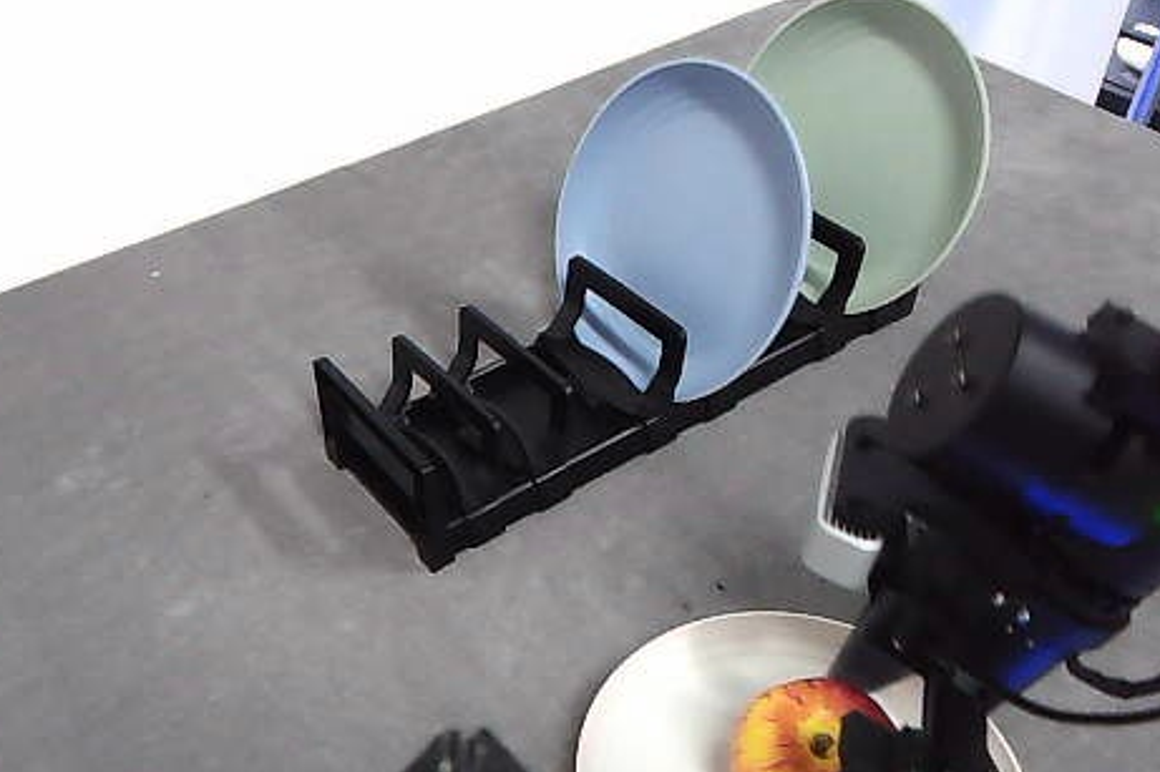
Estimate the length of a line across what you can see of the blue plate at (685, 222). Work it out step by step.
True size ≈ 13.4 cm
Edge pixels: (630, 283), (785, 121)
Size in the image = sqrt((785 - 630)^2 + (283 - 121)^2) = 224 px
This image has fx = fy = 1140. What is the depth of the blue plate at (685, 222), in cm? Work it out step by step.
Depth = focal length * true size / size in the image = 1140 * 13.4 / 224 = 68.2 cm
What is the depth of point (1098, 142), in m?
0.920
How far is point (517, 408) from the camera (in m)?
0.710
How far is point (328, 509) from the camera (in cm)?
68.0
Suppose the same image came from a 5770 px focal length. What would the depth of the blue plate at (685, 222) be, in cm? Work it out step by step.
Depth = focal length * true size / size in the image = 5770 * 13.4 / 224 = 345.2 cm
